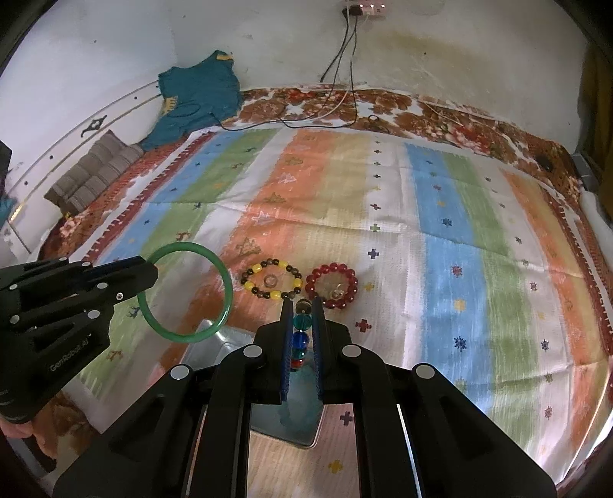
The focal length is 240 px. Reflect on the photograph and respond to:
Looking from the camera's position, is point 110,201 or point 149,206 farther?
point 110,201

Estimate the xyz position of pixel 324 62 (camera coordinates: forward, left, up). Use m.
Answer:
(0.764, -0.081, 0.796)

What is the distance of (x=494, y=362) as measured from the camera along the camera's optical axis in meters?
0.214

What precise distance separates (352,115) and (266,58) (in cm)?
53.4

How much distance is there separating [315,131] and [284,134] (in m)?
0.090

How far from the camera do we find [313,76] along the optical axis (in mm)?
828

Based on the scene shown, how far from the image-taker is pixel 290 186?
46.6 centimetres

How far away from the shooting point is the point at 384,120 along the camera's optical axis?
2.251 ft

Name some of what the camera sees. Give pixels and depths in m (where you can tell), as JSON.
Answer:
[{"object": "tray", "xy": [207, 353], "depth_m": 0.223}, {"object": "yellow-and-black bead bracelet", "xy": [272, 280]}, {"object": "multicoloured bead bracelet", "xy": [301, 337]}, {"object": "folded striped cloth", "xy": [92, 169]}, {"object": "red bead bracelet", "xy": [332, 285]}]

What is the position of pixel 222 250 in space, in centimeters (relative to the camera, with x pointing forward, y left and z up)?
(36.0, 13.2, 0.0)

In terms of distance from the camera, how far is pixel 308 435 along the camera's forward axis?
18.9cm

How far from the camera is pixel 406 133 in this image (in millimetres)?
638

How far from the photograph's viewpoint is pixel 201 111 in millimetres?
751

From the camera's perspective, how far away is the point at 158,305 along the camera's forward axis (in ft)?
0.961

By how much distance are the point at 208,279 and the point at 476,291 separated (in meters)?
0.403

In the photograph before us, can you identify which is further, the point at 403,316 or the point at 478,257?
the point at 478,257

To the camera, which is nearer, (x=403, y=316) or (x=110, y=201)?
(x=403, y=316)

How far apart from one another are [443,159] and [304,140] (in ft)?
1.283
